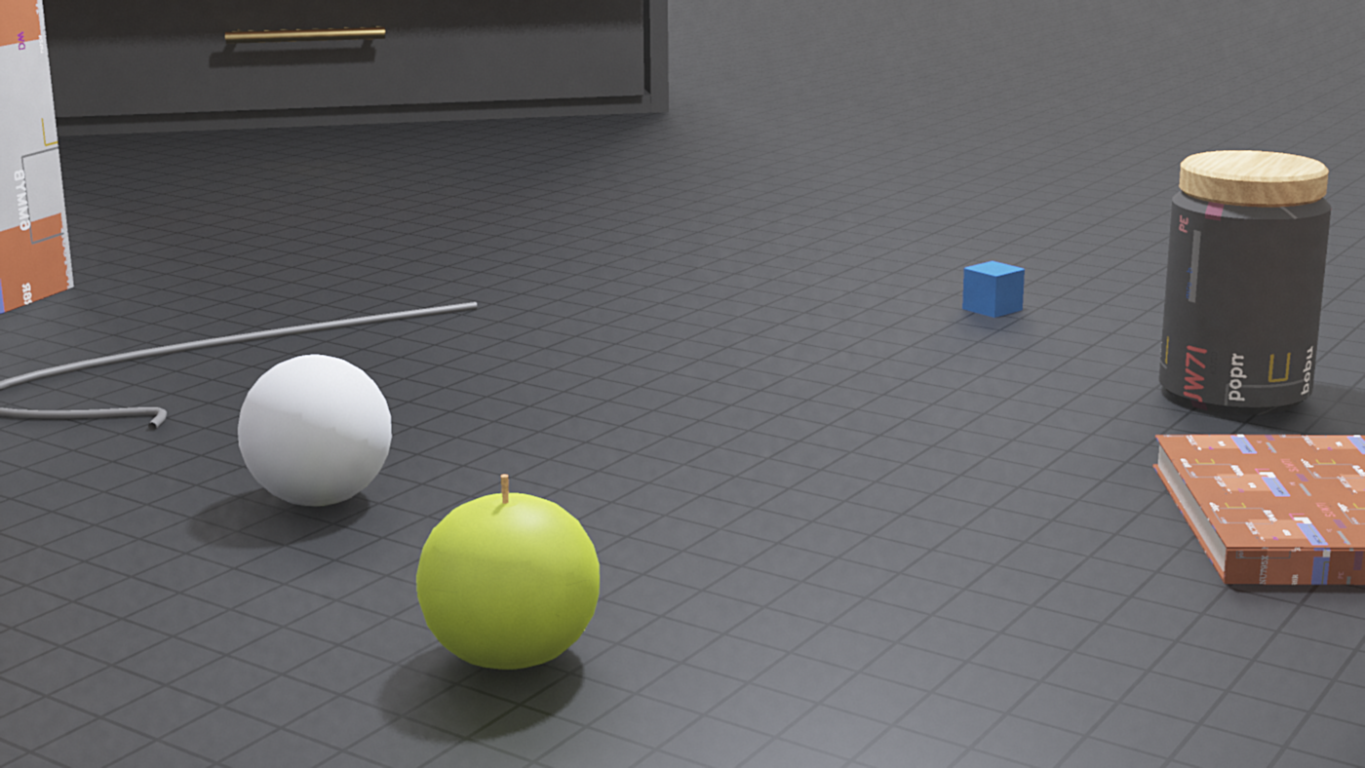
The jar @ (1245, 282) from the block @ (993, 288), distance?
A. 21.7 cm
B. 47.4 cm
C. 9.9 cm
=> A.
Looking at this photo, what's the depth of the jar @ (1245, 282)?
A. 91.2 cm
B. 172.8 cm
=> A.
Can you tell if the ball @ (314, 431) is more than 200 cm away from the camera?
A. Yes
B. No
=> B.
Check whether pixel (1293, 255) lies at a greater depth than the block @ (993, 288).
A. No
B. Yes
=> A.
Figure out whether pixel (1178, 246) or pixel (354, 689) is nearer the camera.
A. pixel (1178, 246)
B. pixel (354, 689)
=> B.
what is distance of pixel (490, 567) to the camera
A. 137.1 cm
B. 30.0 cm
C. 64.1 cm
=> C.
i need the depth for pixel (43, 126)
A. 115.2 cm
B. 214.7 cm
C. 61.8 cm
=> A.
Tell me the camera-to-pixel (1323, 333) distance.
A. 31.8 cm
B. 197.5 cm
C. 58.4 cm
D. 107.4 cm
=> D.
